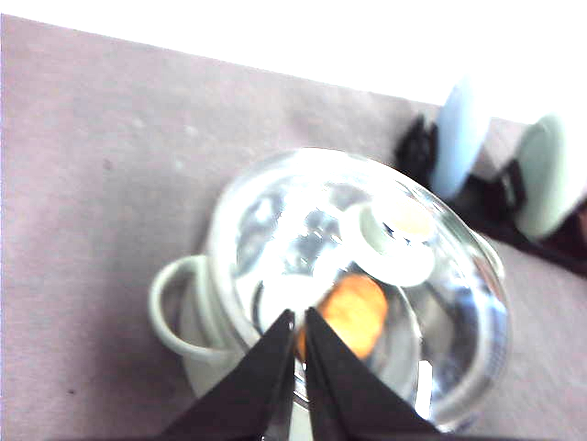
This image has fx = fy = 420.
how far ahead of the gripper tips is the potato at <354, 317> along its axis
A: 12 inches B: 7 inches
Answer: B
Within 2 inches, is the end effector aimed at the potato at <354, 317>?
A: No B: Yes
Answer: A
